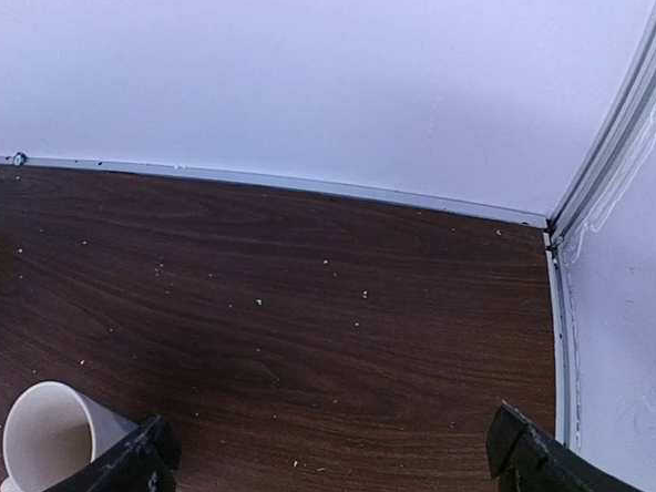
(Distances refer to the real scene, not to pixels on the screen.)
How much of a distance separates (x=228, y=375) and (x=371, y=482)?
0.171m

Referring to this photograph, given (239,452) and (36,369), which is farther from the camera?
(36,369)

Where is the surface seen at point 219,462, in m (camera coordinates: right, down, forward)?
(-0.100, 0.201, 0.299)

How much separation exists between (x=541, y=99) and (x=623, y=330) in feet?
0.842

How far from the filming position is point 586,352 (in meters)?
0.333

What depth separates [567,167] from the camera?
1.289 ft

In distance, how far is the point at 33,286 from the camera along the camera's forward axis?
41.2 cm

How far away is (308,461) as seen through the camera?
30.0cm

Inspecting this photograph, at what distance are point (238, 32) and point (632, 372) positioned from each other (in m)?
0.526

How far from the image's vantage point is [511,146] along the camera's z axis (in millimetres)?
395

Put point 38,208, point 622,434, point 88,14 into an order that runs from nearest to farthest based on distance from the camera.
1. point 622,434
2. point 88,14
3. point 38,208

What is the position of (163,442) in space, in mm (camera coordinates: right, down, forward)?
(-46, 55, 88)

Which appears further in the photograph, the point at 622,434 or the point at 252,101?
the point at 252,101

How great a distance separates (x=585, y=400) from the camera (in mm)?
308

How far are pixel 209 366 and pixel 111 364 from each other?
120 mm

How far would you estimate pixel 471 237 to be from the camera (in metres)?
0.431

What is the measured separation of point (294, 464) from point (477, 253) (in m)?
0.303

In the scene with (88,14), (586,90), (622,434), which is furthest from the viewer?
(88,14)

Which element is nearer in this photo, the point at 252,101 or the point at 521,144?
the point at 521,144

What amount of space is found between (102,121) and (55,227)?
180mm

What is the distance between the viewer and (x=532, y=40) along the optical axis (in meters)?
0.287

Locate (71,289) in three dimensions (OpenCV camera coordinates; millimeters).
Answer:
(-334, 58, 409)

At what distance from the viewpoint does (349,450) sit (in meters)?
0.305
